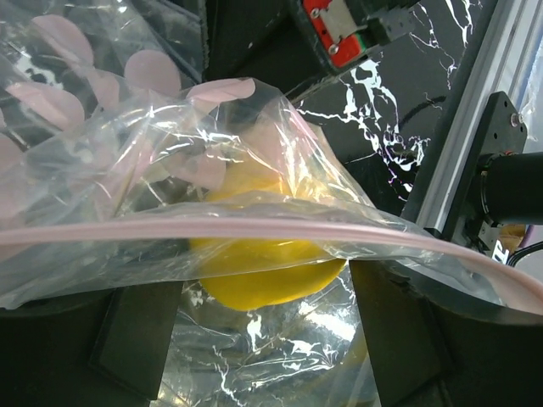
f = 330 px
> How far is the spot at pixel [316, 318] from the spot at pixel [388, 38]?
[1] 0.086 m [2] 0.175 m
2
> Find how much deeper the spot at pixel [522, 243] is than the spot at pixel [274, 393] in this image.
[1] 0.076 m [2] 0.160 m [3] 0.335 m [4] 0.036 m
2
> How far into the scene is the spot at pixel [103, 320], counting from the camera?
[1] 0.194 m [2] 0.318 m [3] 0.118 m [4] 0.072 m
4
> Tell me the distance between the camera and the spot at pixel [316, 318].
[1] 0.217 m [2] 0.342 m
1
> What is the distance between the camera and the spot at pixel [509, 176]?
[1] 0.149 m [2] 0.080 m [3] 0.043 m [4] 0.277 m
4
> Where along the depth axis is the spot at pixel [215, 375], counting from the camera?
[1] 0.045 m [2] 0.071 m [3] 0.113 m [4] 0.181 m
4
